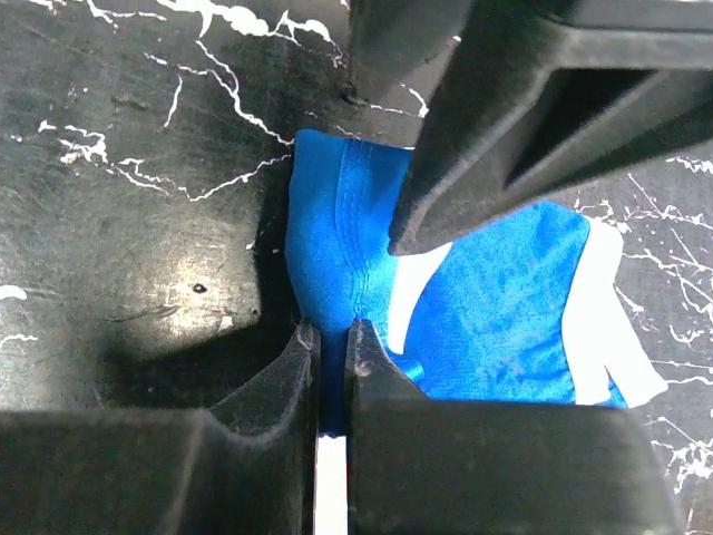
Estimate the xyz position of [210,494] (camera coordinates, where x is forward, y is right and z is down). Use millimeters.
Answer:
(39, -12, 18)

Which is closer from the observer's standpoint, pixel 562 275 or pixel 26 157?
pixel 26 157

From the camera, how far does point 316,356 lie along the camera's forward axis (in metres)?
0.114

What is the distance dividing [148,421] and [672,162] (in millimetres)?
339

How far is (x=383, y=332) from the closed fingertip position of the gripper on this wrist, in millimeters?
16

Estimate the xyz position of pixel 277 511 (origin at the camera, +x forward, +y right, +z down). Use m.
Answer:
(0.061, -0.010, 0.031)

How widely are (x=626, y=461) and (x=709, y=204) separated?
14.04 inches

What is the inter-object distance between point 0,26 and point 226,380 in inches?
4.41

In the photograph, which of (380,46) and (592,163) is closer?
(592,163)

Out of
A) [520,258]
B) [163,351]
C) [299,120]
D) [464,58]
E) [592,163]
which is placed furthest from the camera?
[520,258]

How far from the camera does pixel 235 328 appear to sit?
0.495 ft

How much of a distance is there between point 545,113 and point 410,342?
0.093 meters

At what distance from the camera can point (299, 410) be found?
78 mm

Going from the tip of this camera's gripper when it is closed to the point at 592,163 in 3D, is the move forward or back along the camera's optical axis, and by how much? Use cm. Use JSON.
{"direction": "back", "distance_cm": 3.9}

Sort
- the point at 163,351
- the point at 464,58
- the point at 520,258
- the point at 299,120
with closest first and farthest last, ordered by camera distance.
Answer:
1. the point at 464,58
2. the point at 163,351
3. the point at 299,120
4. the point at 520,258

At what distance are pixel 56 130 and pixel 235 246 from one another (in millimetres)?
57

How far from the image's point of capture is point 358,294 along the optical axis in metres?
0.142

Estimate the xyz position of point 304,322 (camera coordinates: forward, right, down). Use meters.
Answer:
(0.140, -0.015, 0.016)

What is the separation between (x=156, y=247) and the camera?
0.140 metres

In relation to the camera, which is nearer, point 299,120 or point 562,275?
point 299,120

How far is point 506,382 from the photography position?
17.9 centimetres

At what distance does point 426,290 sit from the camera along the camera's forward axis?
172mm

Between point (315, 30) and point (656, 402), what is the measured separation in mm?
263

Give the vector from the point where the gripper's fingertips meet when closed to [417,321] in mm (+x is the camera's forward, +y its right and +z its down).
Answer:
(20, 27, 0)

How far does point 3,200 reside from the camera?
12.3 centimetres

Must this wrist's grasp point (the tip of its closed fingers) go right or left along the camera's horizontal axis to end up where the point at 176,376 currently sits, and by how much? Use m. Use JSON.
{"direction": "left", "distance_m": 0.047}

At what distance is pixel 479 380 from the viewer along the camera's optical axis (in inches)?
6.84
